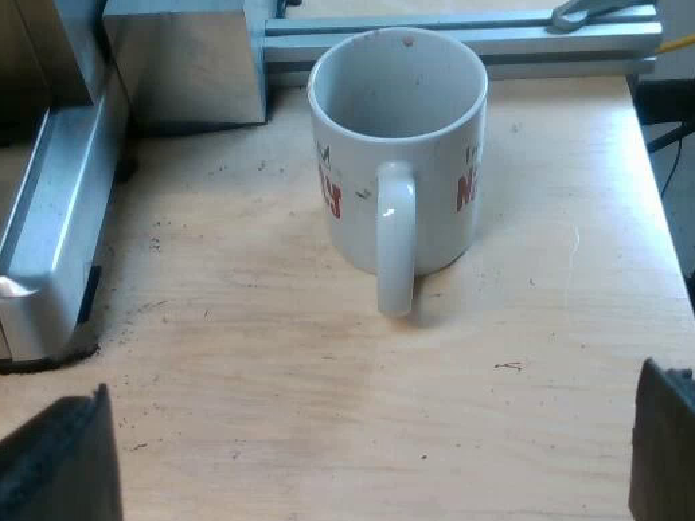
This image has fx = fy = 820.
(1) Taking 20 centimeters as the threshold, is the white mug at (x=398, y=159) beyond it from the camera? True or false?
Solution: True.
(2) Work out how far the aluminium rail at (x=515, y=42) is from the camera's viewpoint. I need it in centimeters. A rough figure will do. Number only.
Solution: 50
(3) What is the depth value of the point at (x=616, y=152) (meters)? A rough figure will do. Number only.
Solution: 0.47
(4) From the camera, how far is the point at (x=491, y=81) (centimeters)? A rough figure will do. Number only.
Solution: 52
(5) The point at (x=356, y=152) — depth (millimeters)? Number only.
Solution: 361
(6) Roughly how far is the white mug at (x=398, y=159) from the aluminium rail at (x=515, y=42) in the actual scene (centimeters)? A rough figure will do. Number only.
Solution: 18
